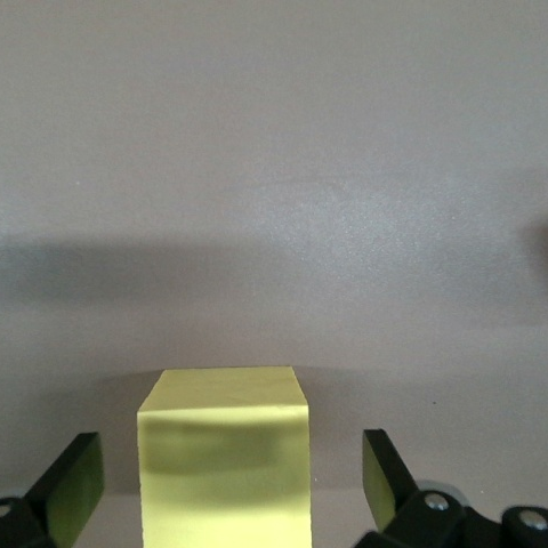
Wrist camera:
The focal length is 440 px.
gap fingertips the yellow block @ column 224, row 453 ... 1.5 centimetres.
